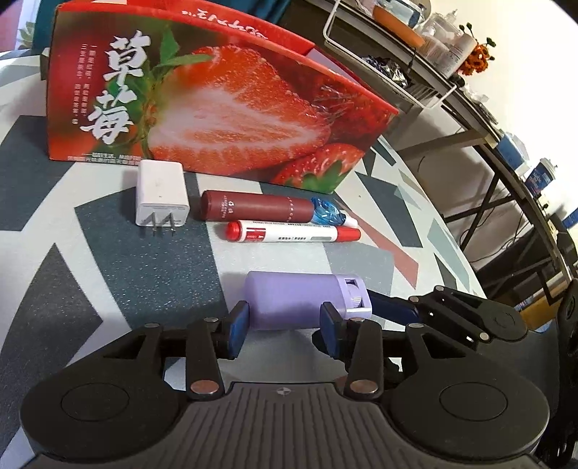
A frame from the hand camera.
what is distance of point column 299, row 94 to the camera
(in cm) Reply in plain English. About 18.9 centimetres from the camera.
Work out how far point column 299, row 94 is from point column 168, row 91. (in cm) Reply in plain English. Just about 9.9 centimetres.
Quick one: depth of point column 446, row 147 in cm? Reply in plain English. It's about 72.9 centimetres away.
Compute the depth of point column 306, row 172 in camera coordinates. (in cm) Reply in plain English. Depth: 27.1 centimetres.
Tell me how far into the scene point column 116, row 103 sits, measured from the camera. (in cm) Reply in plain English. 14.4 centimetres, roughly.
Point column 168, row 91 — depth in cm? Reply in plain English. Looks like 15.3 centimetres.
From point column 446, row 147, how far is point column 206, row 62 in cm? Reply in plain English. Just about 84.9 centimetres.
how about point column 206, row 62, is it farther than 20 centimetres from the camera no
